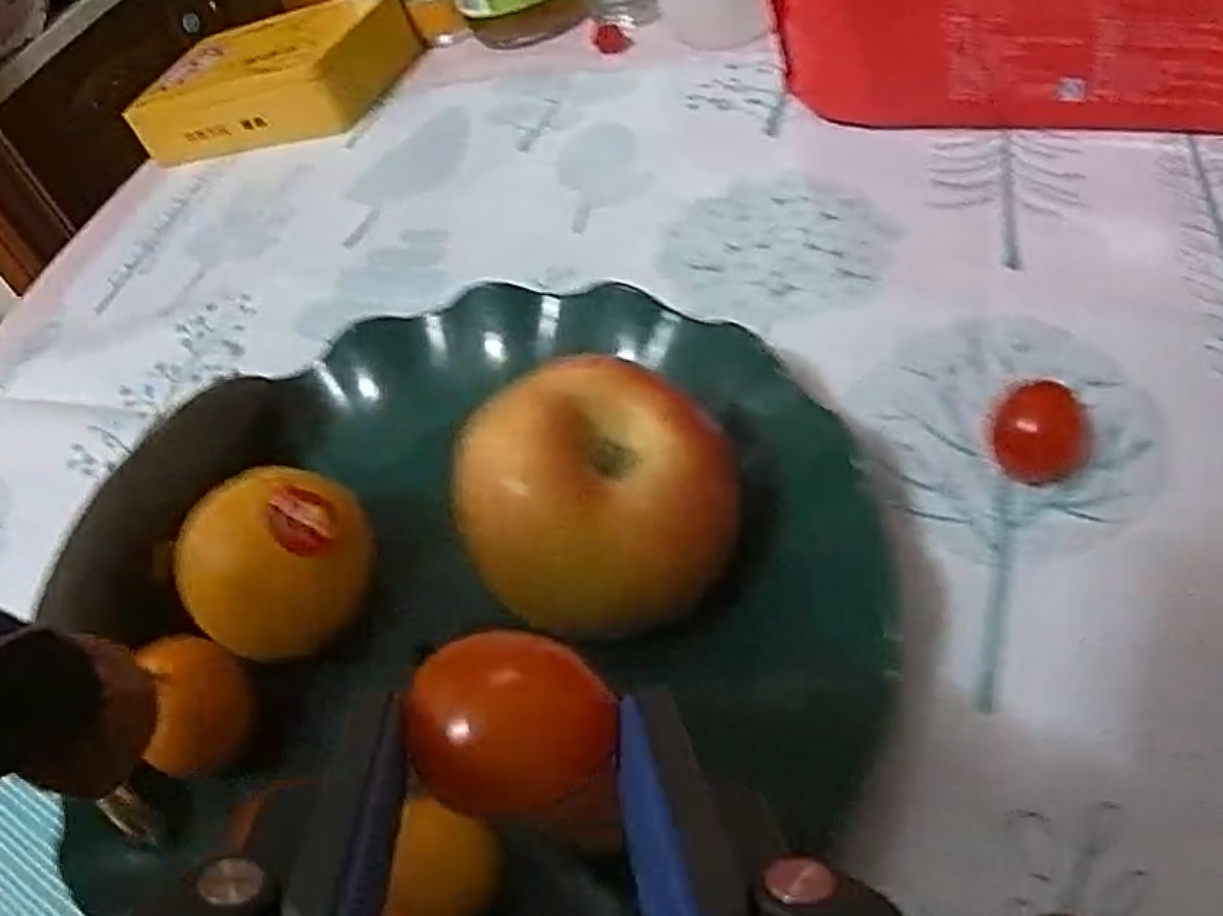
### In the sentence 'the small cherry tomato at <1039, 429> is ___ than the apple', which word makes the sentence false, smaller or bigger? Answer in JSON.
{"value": "bigger"}

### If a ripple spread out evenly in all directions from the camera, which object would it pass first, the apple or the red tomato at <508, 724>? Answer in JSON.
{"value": "the red tomato"}

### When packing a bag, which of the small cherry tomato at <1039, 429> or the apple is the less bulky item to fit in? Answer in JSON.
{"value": "the small cherry tomato"}

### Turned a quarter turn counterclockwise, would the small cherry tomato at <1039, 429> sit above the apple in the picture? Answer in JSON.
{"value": "yes"}

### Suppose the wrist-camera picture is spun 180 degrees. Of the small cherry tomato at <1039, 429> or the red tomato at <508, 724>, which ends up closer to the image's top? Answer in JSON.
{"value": "the red tomato"}

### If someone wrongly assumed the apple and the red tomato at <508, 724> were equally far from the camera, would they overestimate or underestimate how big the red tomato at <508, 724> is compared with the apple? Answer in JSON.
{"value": "overestimate"}

